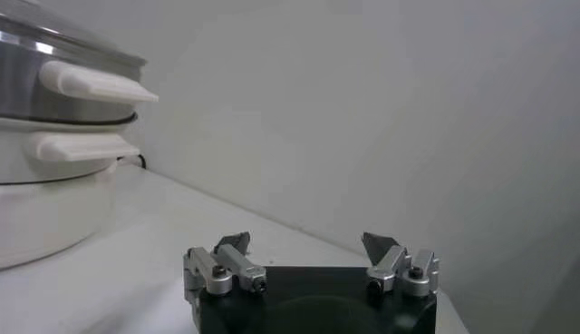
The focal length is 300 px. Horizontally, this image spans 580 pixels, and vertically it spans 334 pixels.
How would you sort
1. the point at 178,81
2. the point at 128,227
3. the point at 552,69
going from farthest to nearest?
1. the point at 178,81
2. the point at 552,69
3. the point at 128,227

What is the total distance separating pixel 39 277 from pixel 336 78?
479mm

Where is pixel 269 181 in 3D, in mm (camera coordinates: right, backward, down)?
(-46, -580, 27)

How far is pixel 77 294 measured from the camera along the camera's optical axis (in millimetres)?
275

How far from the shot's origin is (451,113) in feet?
1.624

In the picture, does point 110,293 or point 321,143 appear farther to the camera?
point 321,143

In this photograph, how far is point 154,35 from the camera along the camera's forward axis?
586 mm

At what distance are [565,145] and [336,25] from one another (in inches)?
16.42

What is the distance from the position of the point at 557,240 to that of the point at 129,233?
0.671 m

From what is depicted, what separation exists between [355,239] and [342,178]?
0.121m

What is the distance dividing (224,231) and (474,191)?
42.9cm

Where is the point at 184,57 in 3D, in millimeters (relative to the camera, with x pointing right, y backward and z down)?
(-214, -580, -217)

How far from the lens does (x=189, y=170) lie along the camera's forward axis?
2.004 ft

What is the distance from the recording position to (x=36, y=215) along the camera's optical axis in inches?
10.54

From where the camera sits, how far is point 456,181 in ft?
1.678

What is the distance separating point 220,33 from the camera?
1.832 feet

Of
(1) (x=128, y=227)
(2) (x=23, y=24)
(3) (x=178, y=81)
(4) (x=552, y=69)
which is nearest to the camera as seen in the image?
(2) (x=23, y=24)

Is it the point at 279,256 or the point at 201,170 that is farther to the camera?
the point at 201,170

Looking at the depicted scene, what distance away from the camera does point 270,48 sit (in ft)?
1.780

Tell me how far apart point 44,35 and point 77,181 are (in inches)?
5.46

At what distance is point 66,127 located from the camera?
25.5 centimetres

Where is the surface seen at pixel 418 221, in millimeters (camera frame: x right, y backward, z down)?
(226, -536, 97)

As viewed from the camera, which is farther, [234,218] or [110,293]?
[234,218]
